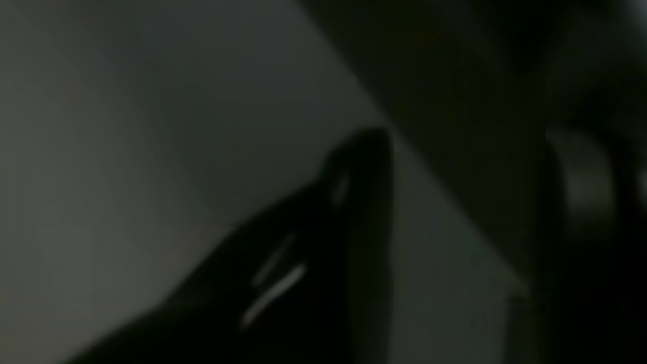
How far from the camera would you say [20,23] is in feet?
0.46

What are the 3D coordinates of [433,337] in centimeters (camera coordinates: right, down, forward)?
(2.3, 3.2, 13.1)

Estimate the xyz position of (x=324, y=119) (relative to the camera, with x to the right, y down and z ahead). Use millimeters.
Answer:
(1, -13, 137)

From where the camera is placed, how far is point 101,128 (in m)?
0.14

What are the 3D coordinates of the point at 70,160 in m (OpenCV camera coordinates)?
(-0.045, -0.004, 0.135)

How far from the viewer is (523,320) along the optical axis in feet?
0.43

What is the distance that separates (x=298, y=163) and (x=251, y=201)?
0.01 meters

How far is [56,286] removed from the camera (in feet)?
0.43

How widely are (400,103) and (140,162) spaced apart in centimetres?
5.1

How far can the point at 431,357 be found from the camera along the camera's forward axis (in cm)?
13.1

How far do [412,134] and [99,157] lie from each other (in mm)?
59

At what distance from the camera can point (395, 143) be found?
0.13m

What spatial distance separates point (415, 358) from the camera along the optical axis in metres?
0.13

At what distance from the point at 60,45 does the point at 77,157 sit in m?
0.02

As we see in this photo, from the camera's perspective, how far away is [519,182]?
0.422 feet

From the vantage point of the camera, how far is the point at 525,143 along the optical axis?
128 mm

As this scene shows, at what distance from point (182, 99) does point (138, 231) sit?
27 millimetres
